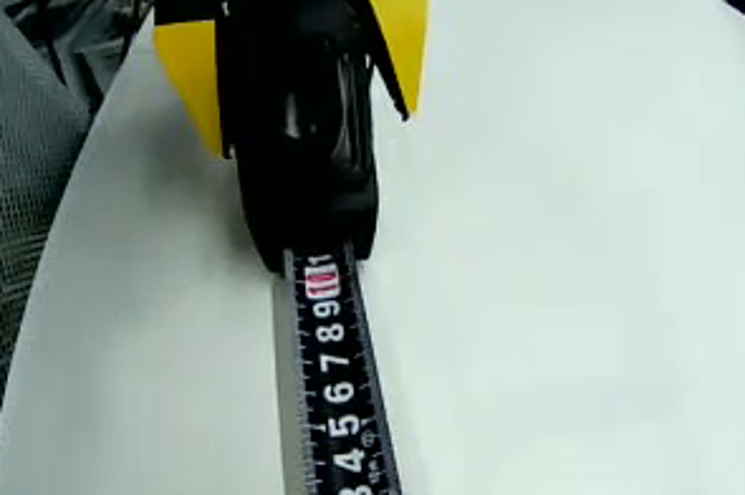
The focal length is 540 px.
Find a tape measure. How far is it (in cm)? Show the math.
Location: (349, 465)
Edges: (300, 444), (388, 433)
Span in the image = sqrt((388 - 300)^2 + (444 - 433)^2) = 89 px
Real span ≈ 2.2 cm
Distance = focal length * real span / span in the image = 540 * 2.2 / 89 = 13.3 cm
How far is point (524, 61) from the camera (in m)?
0.283
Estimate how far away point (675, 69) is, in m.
0.288
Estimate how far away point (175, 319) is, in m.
0.178
